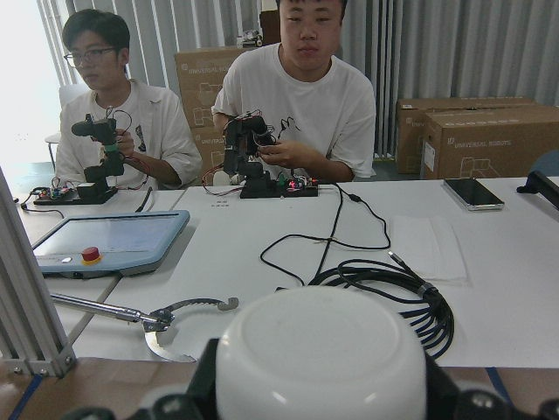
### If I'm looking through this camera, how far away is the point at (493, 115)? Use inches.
About 100.8 inches.

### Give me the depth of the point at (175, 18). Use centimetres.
About 297.1 centimetres.

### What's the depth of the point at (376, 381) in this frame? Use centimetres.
About 9.9 centimetres.

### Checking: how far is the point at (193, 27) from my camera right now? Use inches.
About 117.7 inches.

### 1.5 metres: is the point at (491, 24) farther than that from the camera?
Yes.

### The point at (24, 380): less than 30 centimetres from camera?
No.

